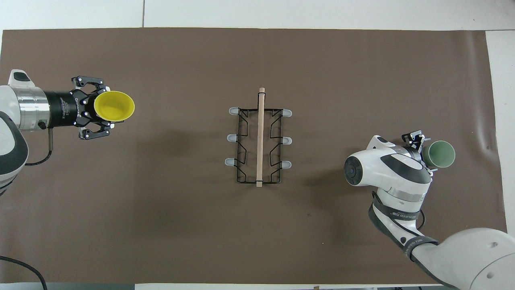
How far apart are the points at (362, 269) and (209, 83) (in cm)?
73.3
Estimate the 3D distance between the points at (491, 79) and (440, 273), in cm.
73.5
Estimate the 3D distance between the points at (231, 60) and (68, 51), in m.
0.527
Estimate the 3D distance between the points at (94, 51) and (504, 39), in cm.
133.0
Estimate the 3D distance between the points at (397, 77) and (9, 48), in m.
1.256
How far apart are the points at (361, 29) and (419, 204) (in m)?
0.589
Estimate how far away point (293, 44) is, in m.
0.894
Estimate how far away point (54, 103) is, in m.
0.526
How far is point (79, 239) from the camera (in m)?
0.818
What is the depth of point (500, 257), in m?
0.373
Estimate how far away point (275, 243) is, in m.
0.821
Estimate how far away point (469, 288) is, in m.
0.399
